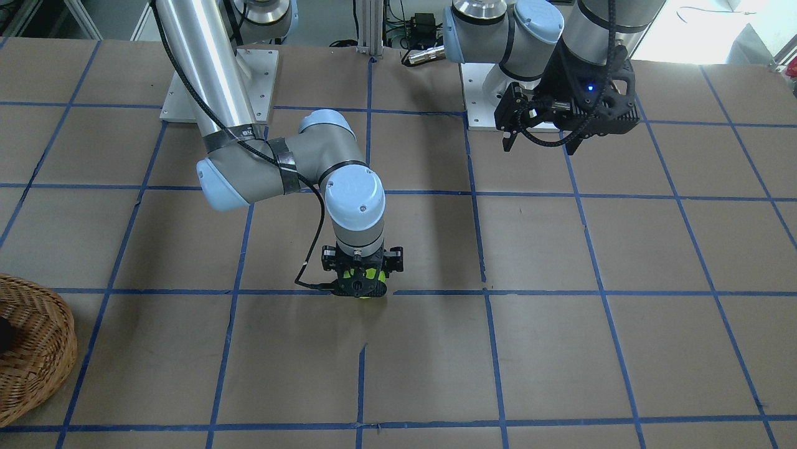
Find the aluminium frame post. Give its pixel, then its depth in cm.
(371, 12), 108.7 cm
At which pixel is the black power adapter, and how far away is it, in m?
(424, 22), 2.218 m
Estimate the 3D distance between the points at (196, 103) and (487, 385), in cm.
64.7
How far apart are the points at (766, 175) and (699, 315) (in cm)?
45.1
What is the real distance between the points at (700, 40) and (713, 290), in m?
2.412
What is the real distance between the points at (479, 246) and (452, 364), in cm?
25.5
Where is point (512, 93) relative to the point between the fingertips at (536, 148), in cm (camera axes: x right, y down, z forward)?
-5.7, -5.0, -9.0
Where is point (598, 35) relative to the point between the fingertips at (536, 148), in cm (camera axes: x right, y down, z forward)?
0.0, -7.5, -19.3
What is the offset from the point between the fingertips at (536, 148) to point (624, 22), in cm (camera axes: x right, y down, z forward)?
1.7, -7.9, -21.2
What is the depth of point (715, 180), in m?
1.035
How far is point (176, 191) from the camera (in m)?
0.947
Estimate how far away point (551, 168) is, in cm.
103.4
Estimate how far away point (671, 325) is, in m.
0.852
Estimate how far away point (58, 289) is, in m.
0.826
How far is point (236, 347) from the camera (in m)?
0.793
